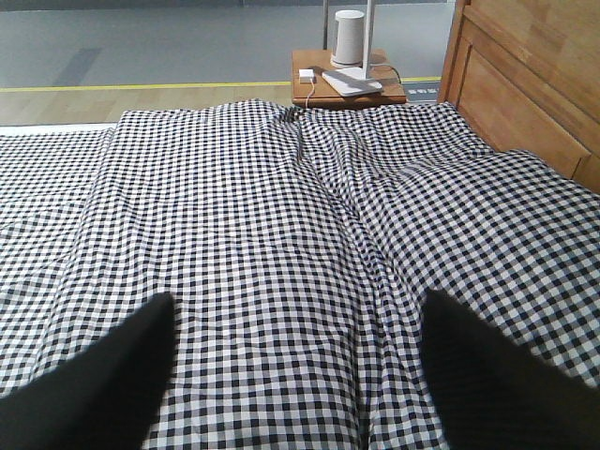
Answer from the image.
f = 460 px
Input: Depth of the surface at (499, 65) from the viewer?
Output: 115.9 centimeters, roughly.
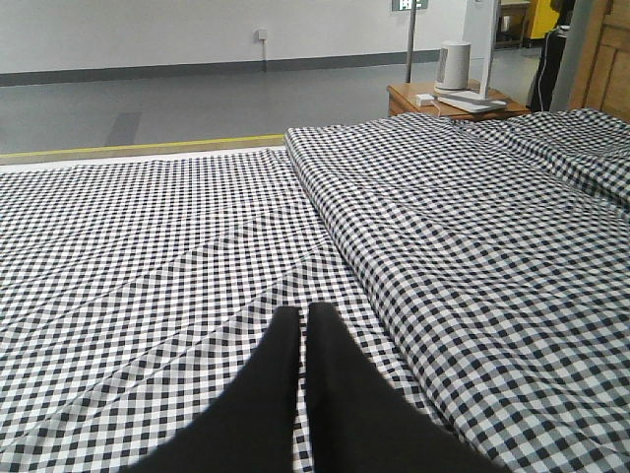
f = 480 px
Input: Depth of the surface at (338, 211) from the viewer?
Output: 98.1 centimeters, roughly.
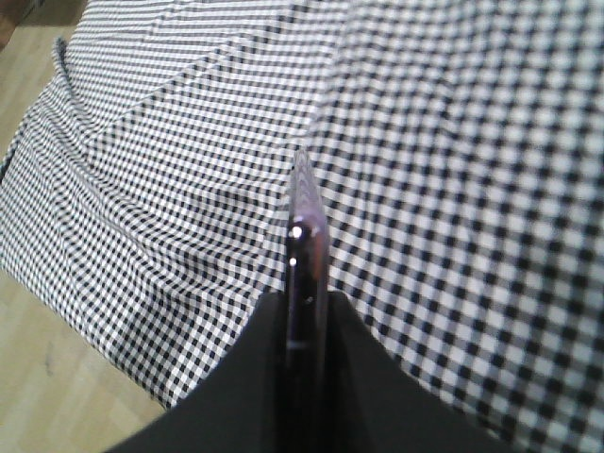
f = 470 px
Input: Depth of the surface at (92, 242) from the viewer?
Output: 91.2 centimeters, roughly.
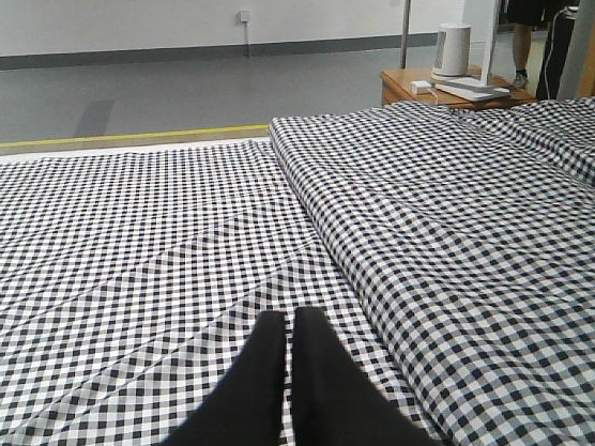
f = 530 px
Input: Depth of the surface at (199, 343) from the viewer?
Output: 75.0 centimeters, roughly.
